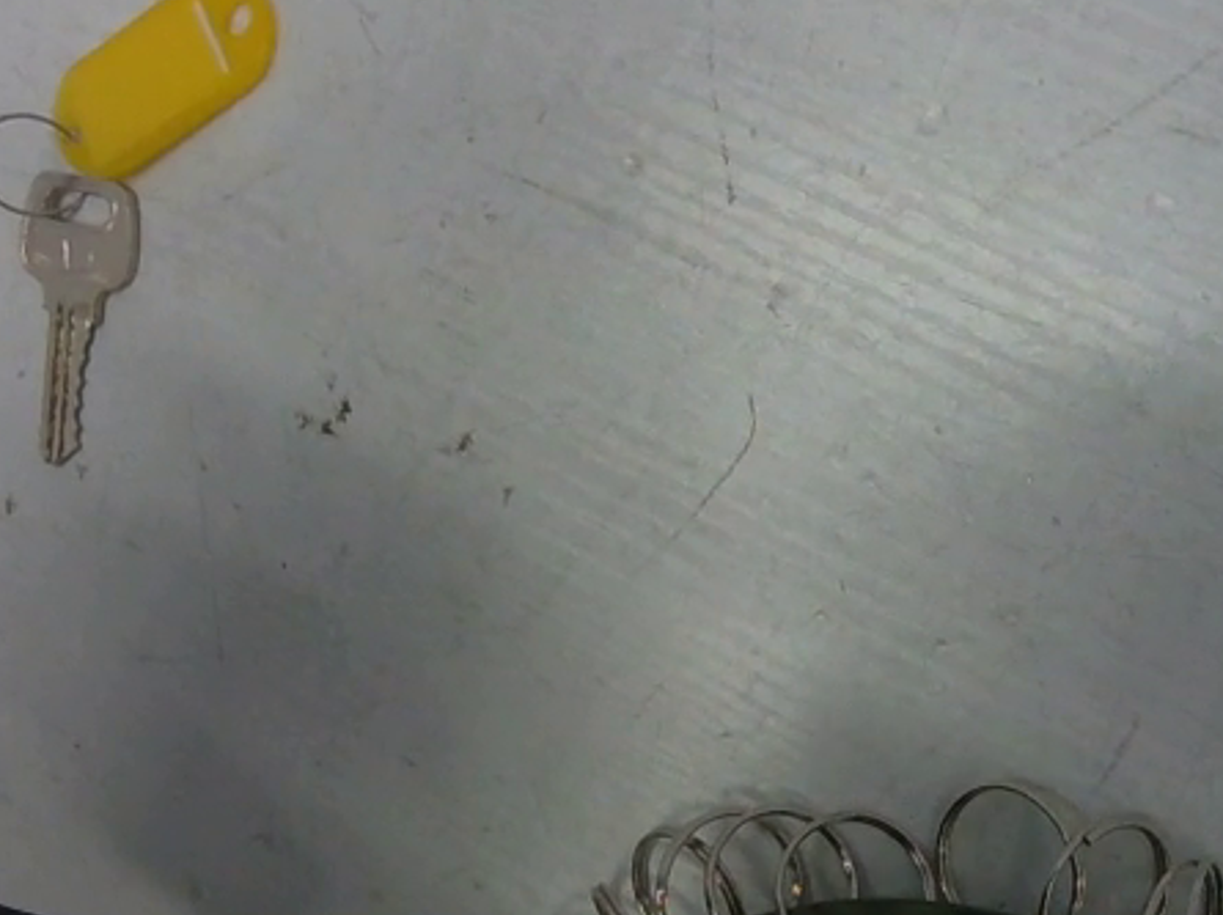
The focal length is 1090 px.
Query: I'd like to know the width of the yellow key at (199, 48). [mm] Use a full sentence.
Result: The yellow key at (199, 48) has a width of 21 mm.
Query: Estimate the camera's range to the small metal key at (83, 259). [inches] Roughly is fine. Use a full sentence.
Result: The distance from the camera to the small metal key at (83, 259) is 7 in.
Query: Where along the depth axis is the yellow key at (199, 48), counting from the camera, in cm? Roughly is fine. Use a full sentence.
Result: The distance from the camera to the yellow key at (199, 48) is 17 cm.
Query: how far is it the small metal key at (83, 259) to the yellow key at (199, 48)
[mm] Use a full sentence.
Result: Measured point to point, the small metal key at (83, 259) and the yellow key at (199, 48) are 43 mm apart.
